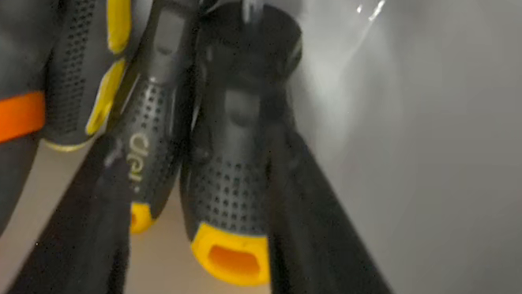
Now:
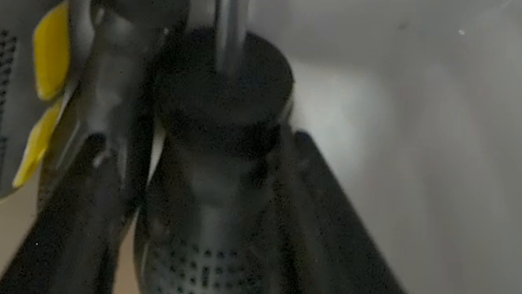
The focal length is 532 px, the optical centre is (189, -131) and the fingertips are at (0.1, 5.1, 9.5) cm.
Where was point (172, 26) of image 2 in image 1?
out of view
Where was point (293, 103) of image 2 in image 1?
[300, 50]
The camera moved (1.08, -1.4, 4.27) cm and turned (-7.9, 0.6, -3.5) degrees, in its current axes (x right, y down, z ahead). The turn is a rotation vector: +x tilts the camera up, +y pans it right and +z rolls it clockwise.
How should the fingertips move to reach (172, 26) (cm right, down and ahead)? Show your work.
Same point in image 1: out of view, so can't triangulate
Depth ≈ 9.8 cm
Right of the camera ≈ -0.3 cm
Down from the camera ≈ 2.7 cm
From the fingertips = (right, down, depth) − fingertips = (-0.3, 2.7, 9.8) − (0.1, 5.1, 9.5) = (-0.4, -2.4, 0.3) cm
Would the fingertips close on that exact spot? no
